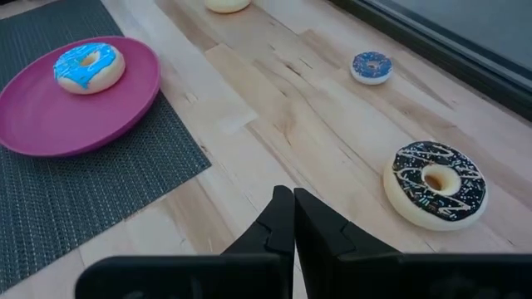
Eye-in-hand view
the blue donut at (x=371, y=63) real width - 4.6 cm
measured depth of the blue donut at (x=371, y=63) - 33.2 cm
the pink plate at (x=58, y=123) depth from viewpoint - 31.9 cm
